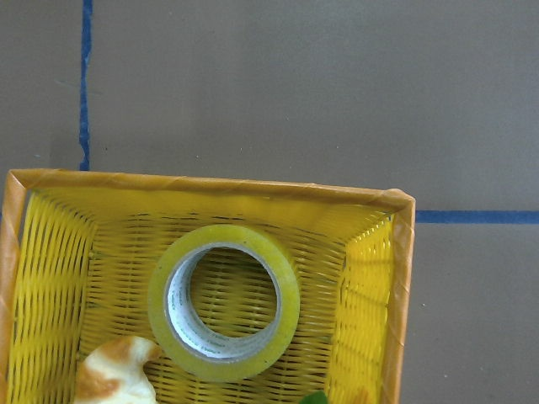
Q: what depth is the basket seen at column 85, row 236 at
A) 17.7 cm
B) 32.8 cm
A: B
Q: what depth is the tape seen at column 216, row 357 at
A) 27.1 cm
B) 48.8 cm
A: A
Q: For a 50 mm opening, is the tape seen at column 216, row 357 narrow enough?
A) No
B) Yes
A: A
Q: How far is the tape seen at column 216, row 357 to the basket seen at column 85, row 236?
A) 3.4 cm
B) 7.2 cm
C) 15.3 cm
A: C
